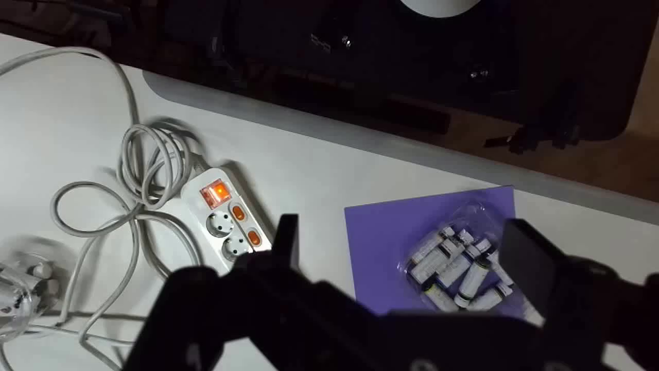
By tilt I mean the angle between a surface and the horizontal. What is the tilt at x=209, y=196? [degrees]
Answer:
Approx. 3°.
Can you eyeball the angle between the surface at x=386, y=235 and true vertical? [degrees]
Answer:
Approx. 89°.
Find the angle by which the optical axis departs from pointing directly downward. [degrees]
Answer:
Approx. 5°.
